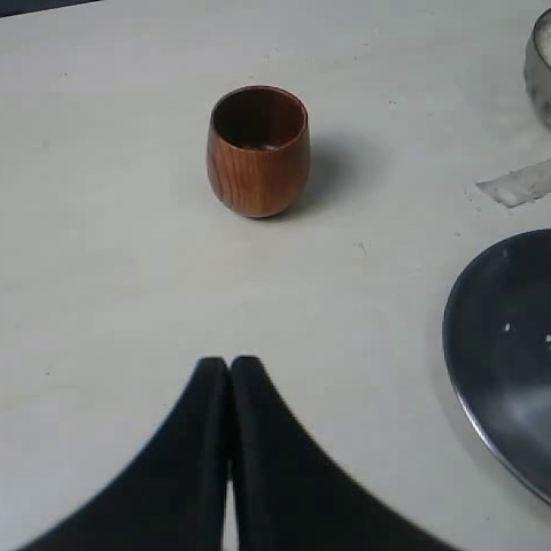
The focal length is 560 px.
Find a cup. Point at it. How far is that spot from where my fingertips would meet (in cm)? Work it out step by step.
Where the fingertips would meet: pixel (229, 400), depth ≈ 12.0 cm
Cup: pixel (256, 155), depth ≈ 36.1 cm
Ahead = object depth − fingertip depth = 36.1 − 12.0 = 24.1 cm
Right of the fingertips ≈ 2.1 cm
Down from the fingertips ≈ -9.2 cm
Distance = √(ahead² + right² + down²) = √(24.1² + 2.1² + (-9.2)²) = 25.9 cm
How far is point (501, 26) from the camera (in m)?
0.556
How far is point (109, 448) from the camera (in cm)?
33.5
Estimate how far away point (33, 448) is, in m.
0.336
